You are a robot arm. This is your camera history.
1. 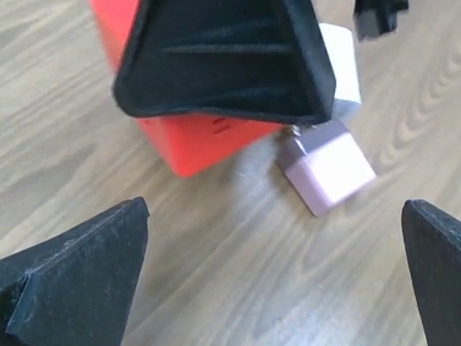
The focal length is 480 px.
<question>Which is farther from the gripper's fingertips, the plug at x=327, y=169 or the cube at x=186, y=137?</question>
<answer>The plug</answer>
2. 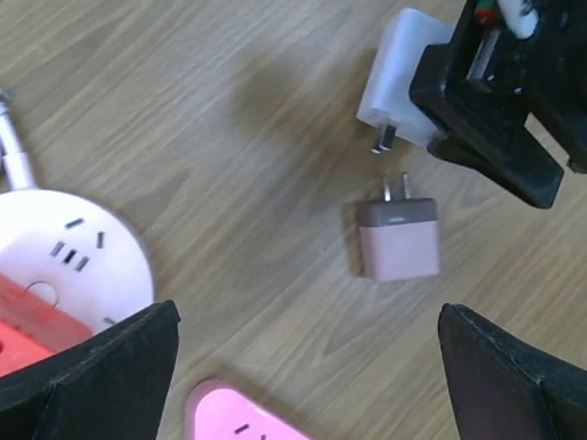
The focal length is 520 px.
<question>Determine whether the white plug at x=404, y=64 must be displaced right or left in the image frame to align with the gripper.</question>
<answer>Left</answer>
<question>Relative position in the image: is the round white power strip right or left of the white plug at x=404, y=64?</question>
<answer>Left</answer>
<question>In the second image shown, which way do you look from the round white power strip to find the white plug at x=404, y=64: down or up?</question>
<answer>Up</answer>
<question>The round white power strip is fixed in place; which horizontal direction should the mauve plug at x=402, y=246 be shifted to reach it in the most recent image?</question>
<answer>Left</answer>
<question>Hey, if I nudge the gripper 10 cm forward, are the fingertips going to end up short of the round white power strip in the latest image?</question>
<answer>No</answer>
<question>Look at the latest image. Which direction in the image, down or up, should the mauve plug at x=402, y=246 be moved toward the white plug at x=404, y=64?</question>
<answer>Up</answer>
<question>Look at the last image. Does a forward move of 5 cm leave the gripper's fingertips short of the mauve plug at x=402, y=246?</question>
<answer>Yes</answer>
